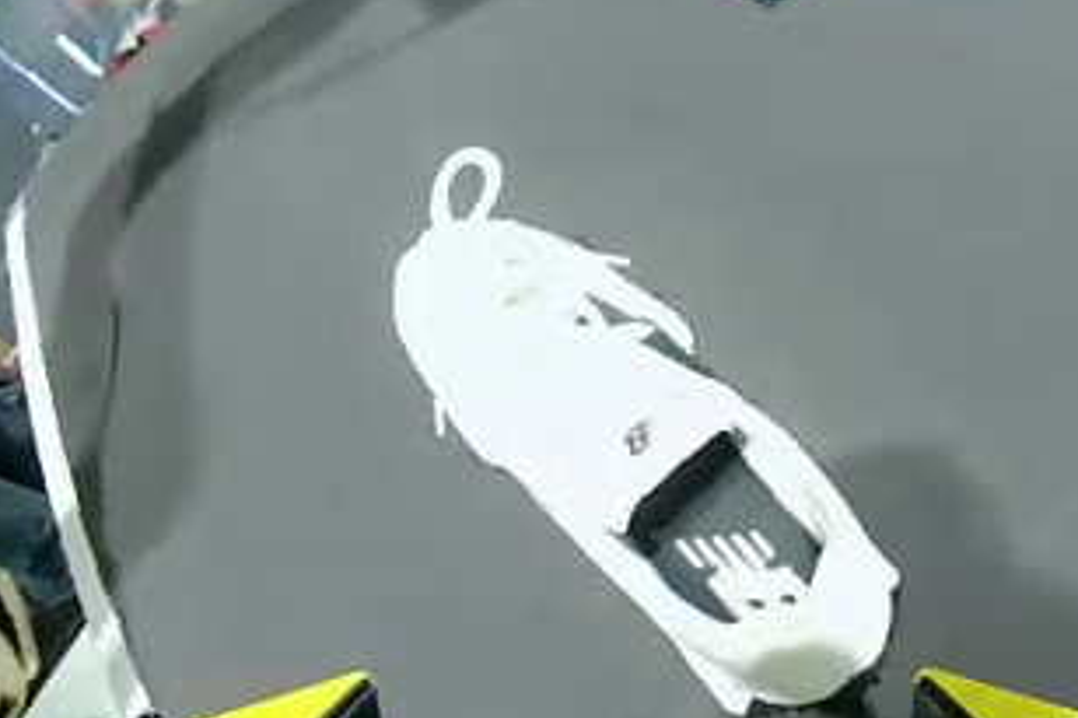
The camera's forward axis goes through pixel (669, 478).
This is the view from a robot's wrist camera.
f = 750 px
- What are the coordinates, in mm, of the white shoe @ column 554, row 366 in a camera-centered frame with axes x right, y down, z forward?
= (-34, -20, 274)
